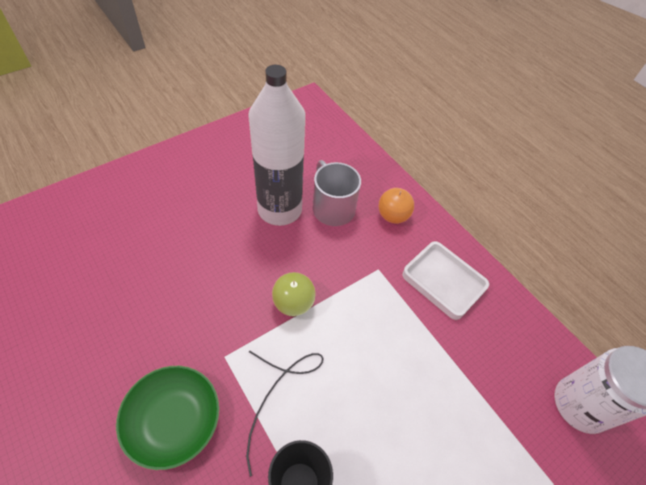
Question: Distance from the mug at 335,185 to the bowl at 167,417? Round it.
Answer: About 20 inches

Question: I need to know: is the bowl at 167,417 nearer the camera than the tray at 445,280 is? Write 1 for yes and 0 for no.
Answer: 1

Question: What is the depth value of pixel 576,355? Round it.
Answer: About 30 inches

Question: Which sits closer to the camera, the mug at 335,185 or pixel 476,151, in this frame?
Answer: The mug at 335,185

